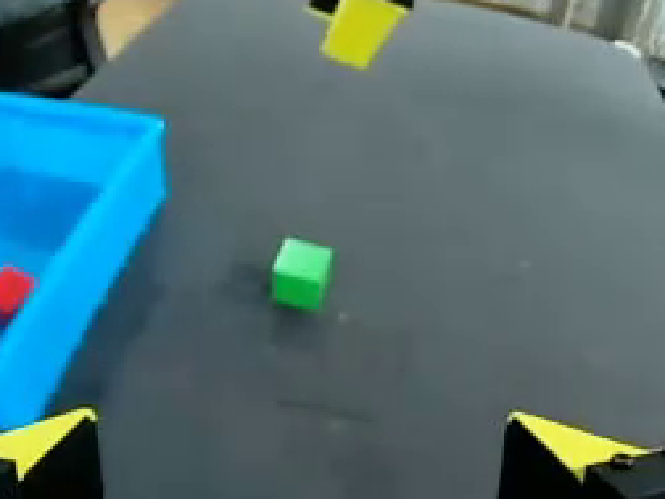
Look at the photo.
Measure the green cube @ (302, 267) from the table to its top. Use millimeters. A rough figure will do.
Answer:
The green cube @ (302, 267) stands 30 millimetres high.
